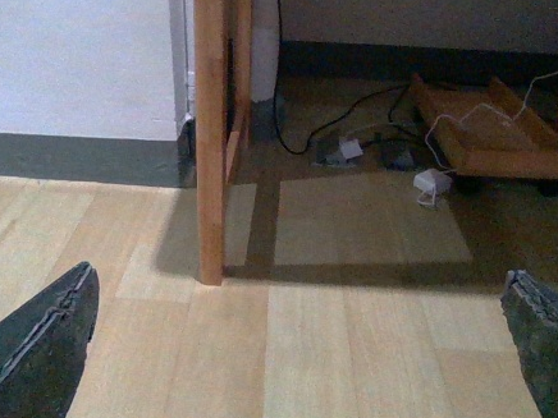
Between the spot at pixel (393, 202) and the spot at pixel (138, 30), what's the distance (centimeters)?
roughly 62.0 centimeters
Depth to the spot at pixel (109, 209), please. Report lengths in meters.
roughly 0.984 meters
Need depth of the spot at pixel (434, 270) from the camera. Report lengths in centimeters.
roughly 88.4 centimeters
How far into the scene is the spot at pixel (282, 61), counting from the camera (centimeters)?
roughly 153.8 centimeters
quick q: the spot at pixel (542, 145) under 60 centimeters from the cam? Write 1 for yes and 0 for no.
0
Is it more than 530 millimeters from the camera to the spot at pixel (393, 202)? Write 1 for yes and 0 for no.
1
